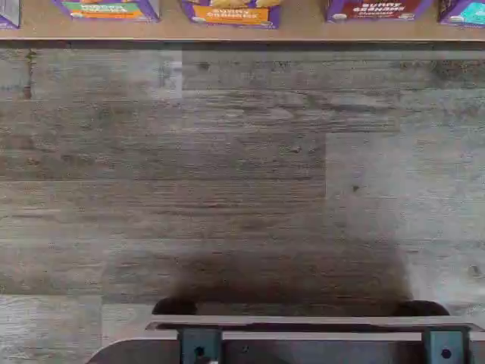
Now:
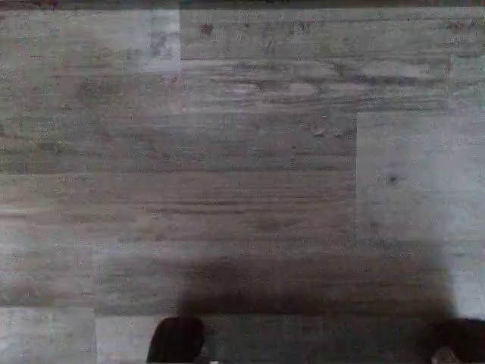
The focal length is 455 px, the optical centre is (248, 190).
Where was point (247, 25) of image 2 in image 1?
[237, 64]
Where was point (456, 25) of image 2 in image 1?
[404, 65]
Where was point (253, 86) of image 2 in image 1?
[241, 111]
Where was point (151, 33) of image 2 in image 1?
[158, 69]
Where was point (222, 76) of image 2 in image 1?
[216, 102]
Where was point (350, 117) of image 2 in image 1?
[320, 136]
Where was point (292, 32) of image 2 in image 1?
[273, 70]
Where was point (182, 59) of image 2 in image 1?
[183, 89]
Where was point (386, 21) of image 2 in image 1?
[347, 61]
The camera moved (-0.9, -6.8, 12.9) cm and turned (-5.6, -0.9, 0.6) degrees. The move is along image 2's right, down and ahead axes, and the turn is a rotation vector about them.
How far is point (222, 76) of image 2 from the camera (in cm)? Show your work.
Match in image 1: (216, 102)
Lens distortion: small
Corrected for the turn = (216, 102) rotated by (5.6, 0.9, -0.6) degrees = (221, 55)
Parallax in y = 55 - 76 = -21 px
Pixels from centre = 55 - 190 = -135 px
Depth = (focal length * move down - pixels from centre * move ahead) / parallax = (455 * (-6.8) - (-135) * 12.9) / (-21) = (-3094 - (-1741.5)) / (-21) = -1352.5 / (-21) = 64.4 cm
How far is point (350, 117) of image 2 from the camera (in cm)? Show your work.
Match in image 1: (320, 136)
Lens distortion: small
Corrected for the turn = (320, 136) rotated by (5.6, 0.9, -0.6) degrees = (328, 89)
Parallax in y = 89 - 117 = -28 px
Pixels from centre = 89 - 190 = -101 px
Depth = (focal length * move down - pixels from centre * move ahead) / parallax = (455 * (-6.8) - (-101) * 12.9) / (-28) = (-3094 - (-1302.9)) / (-28) = -1791.1 / (-28) = 64.0 cm
